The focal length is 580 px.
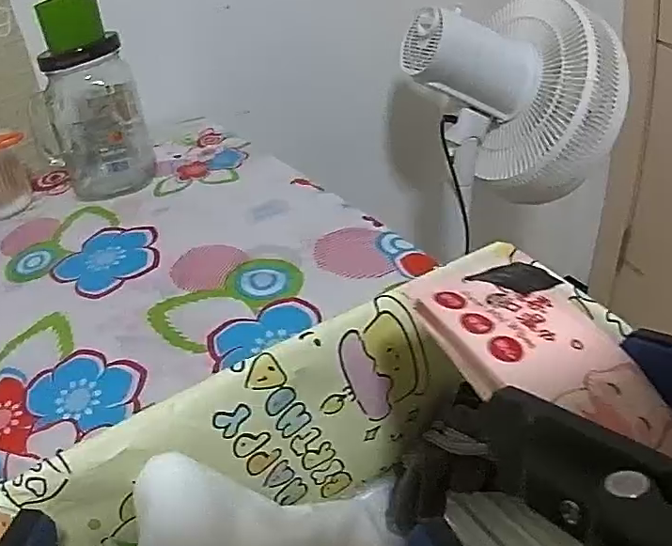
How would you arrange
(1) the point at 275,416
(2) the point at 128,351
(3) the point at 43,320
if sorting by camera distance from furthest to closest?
1. (3) the point at 43,320
2. (2) the point at 128,351
3. (1) the point at 275,416

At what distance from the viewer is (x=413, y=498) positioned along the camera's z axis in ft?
0.654

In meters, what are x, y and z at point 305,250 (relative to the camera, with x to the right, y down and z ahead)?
(-0.020, -0.015, 0.393)

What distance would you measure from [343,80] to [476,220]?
422 millimetres

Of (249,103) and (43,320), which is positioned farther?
(249,103)

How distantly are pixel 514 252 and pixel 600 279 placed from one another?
4.107 ft

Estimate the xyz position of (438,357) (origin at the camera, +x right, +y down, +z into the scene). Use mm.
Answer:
(37, 29, 204)

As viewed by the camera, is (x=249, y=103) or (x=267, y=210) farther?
(x=249, y=103)

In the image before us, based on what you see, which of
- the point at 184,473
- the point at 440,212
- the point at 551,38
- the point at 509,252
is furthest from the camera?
the point at 440,212

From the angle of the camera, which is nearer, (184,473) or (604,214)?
(184,473)

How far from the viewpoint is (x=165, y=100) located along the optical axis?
62.3 centimetres

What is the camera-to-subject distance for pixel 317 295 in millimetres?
351

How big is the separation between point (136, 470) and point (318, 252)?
0.256 meters

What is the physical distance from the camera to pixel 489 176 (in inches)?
28.24

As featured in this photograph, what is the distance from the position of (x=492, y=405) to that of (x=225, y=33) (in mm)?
616

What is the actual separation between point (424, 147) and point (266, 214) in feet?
1.691

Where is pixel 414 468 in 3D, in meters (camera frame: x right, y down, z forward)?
(0.030, 0.070, 0.203)

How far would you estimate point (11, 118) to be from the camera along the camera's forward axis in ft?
1.723

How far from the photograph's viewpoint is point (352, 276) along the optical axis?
0.364 metres

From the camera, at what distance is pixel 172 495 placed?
0.133 meters

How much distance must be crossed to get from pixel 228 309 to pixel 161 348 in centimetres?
4.8

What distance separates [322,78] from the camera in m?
0.733

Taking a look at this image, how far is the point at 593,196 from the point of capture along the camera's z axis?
1.222m
